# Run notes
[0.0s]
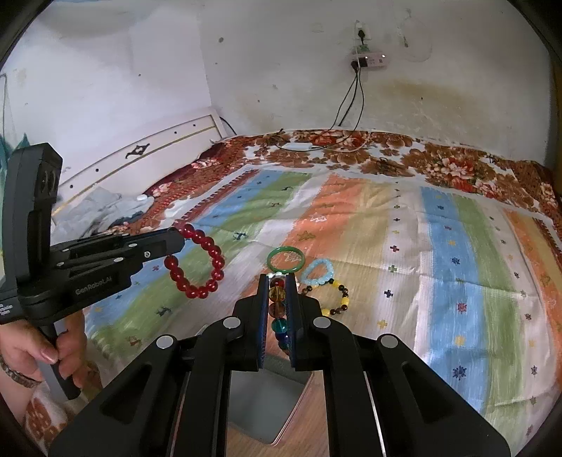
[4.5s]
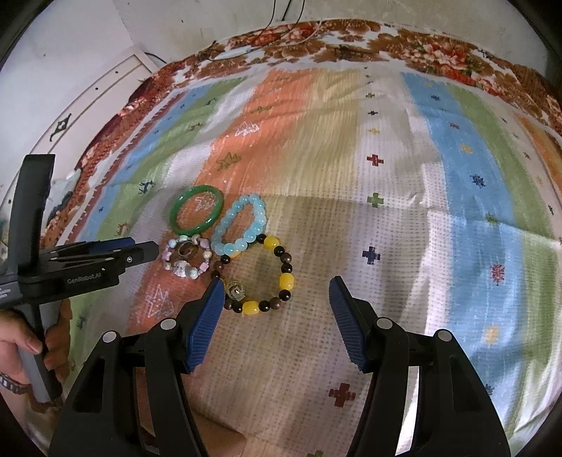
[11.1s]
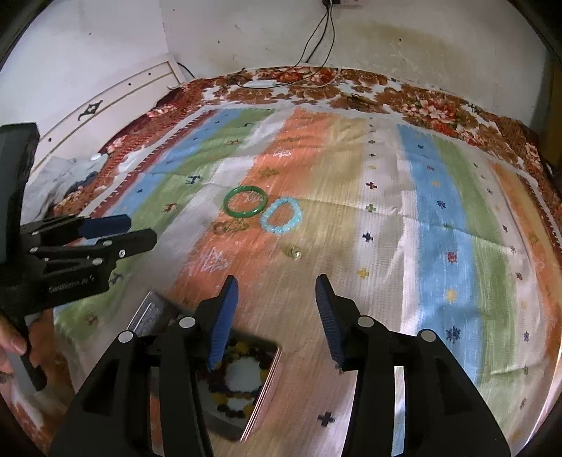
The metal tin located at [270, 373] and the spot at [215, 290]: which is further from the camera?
the spot at [215, 290]

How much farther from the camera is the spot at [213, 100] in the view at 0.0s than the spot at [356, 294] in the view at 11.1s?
95.9 cm

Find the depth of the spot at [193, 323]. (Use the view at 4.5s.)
approximately 7.7 cm

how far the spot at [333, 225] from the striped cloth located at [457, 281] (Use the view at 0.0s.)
approximately 30.3 cm

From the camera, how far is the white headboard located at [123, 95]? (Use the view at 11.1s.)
approximately 68.0 cm

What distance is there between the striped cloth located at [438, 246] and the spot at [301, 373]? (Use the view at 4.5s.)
approximately 15.8 cm

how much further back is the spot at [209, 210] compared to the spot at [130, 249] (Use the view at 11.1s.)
approximately 21.8 cm

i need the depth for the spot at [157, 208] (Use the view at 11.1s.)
approximately 36.0 cm

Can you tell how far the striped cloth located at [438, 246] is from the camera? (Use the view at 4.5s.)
approximately 15.5 cm

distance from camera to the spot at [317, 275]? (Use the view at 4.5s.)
approximately 17.5 cm

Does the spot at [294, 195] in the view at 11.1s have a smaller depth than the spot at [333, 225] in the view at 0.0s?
yes

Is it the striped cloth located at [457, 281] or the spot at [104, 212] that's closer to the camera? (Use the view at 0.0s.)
the striped cloth located at [457, 281]

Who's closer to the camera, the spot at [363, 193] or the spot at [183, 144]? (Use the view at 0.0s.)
the spot at [363, 193]

